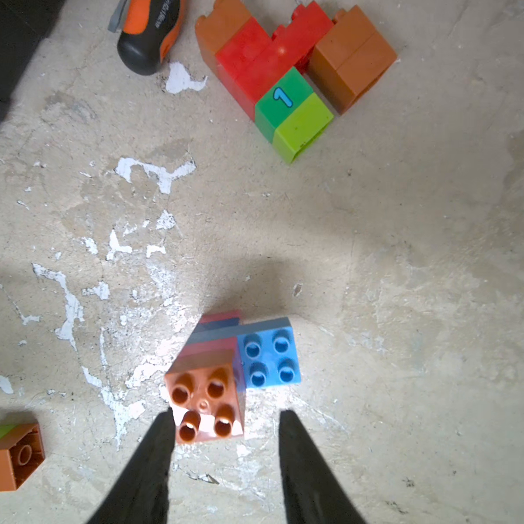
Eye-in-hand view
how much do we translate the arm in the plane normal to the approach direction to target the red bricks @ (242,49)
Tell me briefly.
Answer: Jog 1 cm right and 12 cm up.
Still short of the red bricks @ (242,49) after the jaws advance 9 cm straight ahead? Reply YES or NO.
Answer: YES.
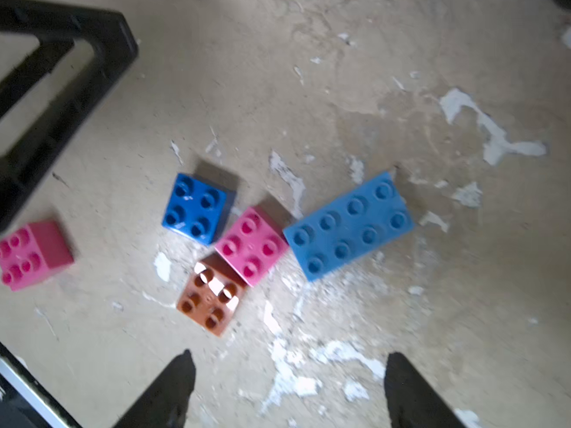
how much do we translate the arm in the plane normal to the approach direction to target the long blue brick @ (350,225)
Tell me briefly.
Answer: Jog 3 cm right and 1 cm up.
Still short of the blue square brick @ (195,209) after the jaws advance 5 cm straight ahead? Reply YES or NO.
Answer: YES.
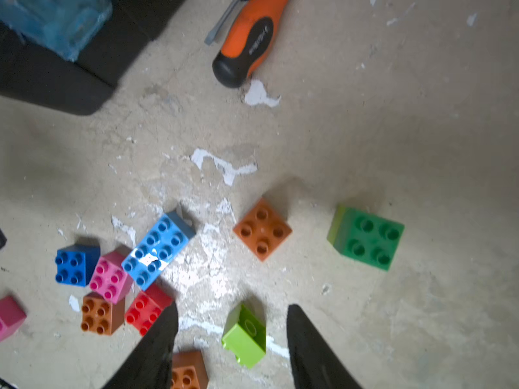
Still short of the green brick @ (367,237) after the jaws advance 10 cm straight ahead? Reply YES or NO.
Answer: NO.
